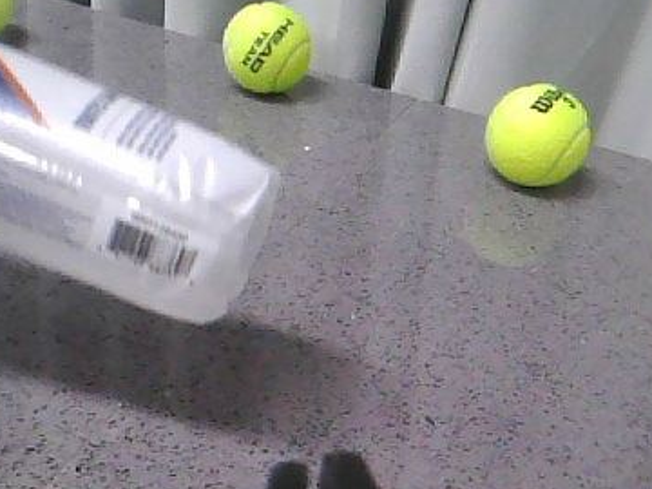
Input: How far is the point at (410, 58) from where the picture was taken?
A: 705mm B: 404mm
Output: A
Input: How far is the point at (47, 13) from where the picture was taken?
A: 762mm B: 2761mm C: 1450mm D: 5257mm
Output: A
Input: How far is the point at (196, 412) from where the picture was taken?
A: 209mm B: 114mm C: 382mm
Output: C
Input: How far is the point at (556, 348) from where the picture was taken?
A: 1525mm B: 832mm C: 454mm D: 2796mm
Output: C
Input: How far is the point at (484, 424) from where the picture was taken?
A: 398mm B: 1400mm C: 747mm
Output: A
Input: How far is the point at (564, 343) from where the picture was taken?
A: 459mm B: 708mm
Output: A
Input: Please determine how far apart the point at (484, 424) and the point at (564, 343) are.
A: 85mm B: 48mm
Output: A
